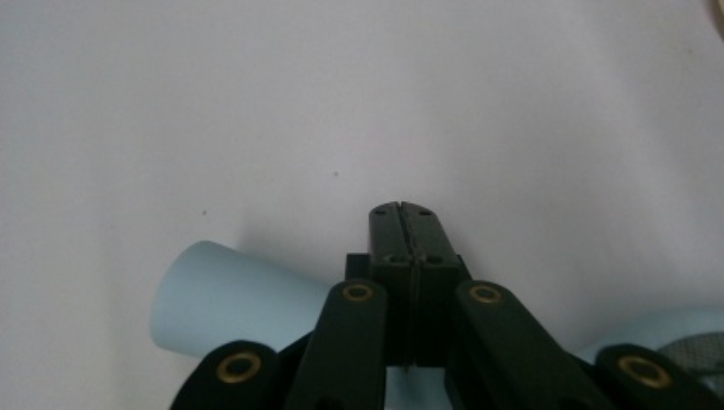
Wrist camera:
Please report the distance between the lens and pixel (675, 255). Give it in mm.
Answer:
108 mm
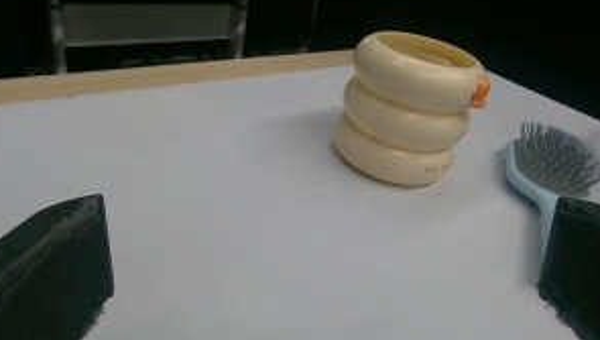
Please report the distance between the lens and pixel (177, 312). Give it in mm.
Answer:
219 mm
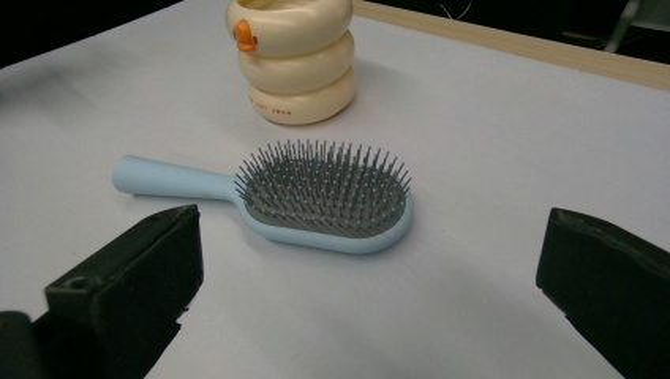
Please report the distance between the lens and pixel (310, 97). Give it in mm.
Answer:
290 mm
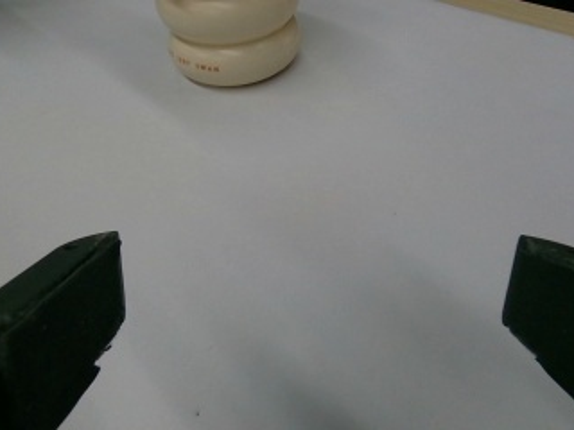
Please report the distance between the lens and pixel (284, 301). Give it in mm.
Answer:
179 mm
